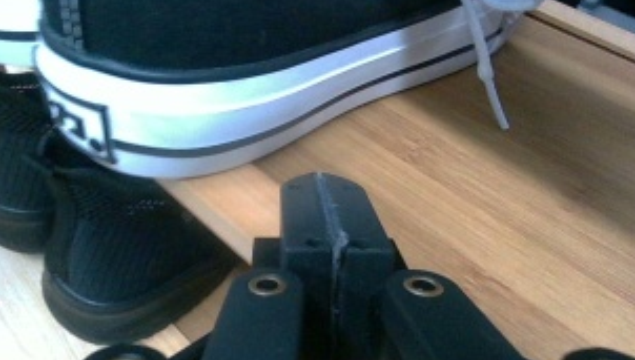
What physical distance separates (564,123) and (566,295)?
8.1 cm

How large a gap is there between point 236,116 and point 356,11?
4.9 centimetres

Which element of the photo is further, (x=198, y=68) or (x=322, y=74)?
(x=322, y=74)

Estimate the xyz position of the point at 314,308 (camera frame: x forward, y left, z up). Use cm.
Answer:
(8.2, 0.1, -2.3)

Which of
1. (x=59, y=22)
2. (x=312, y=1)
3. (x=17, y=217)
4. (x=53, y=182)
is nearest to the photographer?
(x=59, y=22)

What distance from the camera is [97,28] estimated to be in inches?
3.84

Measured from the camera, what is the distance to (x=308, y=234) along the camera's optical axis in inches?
3.34

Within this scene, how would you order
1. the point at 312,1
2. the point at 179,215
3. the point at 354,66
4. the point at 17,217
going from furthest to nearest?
1. the point at 17,217
2. the point at 179,215
3. the point at 354,66
4. the point at 312,1

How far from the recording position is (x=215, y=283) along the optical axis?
11.46 inches

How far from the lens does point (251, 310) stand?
2.61 inches

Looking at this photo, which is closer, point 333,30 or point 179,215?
point 333,30

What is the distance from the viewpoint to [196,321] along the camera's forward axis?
284 mm

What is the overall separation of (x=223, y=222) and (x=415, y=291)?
6.5cm

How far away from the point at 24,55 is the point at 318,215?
134 mm

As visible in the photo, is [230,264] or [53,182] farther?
[230,264]

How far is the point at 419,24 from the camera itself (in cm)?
16.0

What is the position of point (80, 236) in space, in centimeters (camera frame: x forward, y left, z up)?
(21.9, 11.9, -2.9)

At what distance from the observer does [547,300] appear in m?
0.127

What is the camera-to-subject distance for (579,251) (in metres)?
0.140

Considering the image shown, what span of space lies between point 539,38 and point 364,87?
118mm

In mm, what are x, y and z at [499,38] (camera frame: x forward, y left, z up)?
(204, -77, 60)

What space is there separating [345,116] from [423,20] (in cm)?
4.1

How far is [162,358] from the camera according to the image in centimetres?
5.9
